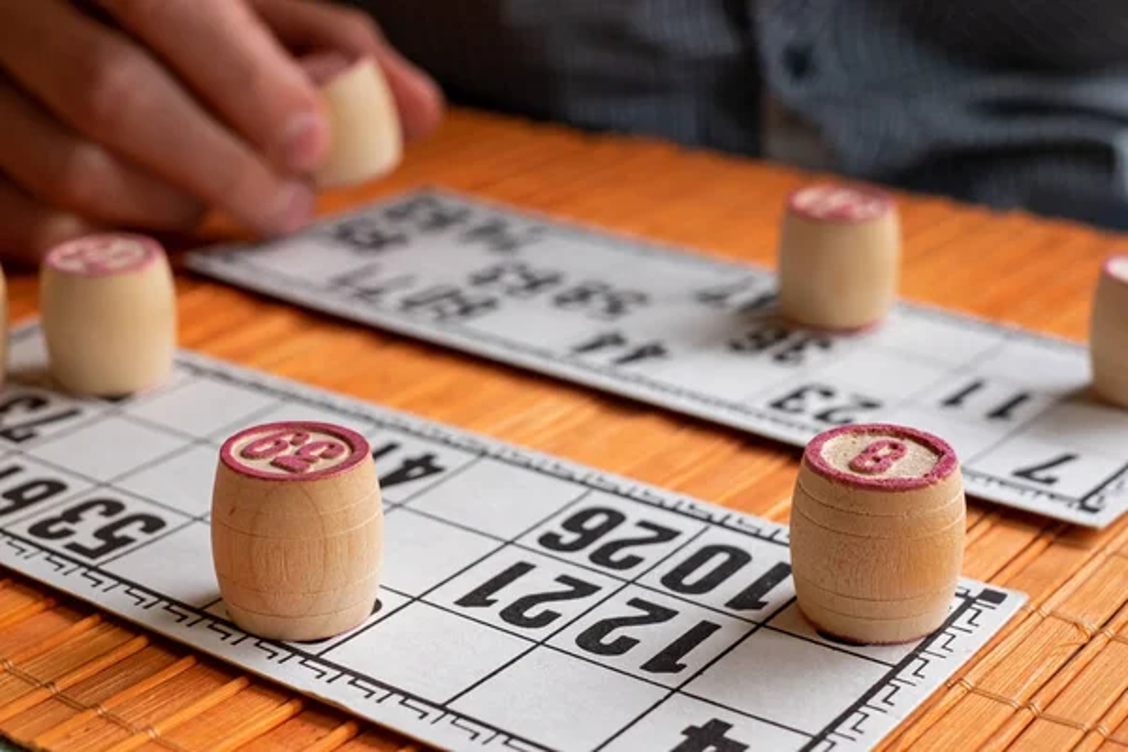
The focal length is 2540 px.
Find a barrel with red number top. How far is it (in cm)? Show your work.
Position in the image: (297, 529)
Edges: (294, 423), (301, 638)
Span in pixels = sqrt((301 - 294)^2 + (638 - 423)^2) = 215 px
True span ≈ 2.7 cm
Depth = focal length * true span / span in pixels = 2540 * 2.7 / 215 = 31.9 cm
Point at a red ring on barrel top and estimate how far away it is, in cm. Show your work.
Position in the image: (329, 429)
Edges: (220, 454), (369, 446)
Span in pixels = sqrt((369 - 220)^2 + (454 - 446)^2) = 149 px
True span ≈ 1.9 cm
Depth = focal length * true span / span in pixels = 2540 * 1.9 / 149 = 32.4 cm
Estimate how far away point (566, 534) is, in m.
0.35
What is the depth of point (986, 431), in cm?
38.6
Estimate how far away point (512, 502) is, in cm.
36.0
